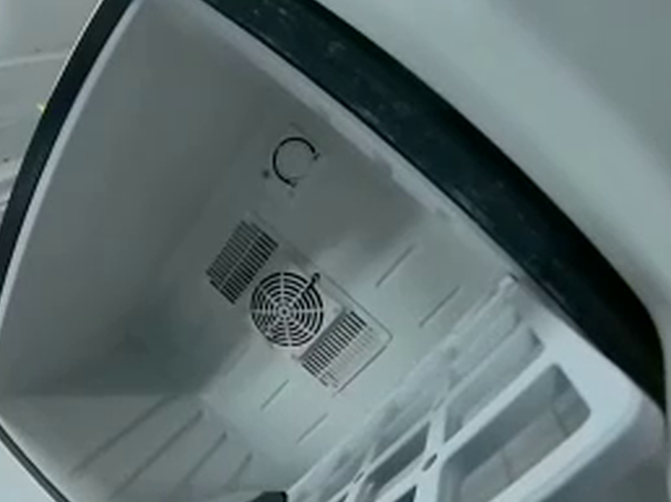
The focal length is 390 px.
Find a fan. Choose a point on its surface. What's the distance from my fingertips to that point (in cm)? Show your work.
Where the fingertips would meet: at (323, 495), depth ~ 10.7 cm
Fan: at (284, 305), depth ~ 41.2 cm
Ahead = object depth - fingertip depth = 41.2 - 10.7 = 30.5 cm
Right of the fingertips ~ -6.0 cm
Down from the fingertips ~ -5.9 cm
Distance = sqrt(ahead**2 + right**2 + down**2) = sqrt(30.5**2 + (-6.0)**2 + (-5.9)**2) = 31.6 cm
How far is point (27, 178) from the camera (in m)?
0.197
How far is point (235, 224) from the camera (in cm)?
39.7
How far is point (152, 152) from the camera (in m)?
0.262
